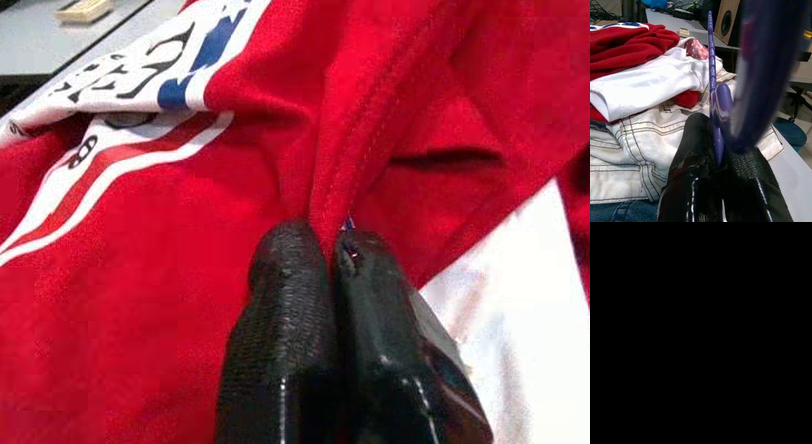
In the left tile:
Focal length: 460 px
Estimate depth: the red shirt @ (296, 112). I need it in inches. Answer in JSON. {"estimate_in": 4.3}
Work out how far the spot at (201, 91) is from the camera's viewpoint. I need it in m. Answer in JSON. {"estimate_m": 0.113}
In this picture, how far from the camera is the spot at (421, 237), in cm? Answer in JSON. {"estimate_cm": 11.1}
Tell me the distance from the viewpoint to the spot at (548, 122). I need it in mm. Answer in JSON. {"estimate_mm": 111}
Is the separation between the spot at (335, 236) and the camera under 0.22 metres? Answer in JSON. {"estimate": true}
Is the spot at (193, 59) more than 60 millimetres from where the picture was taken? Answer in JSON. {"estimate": true}
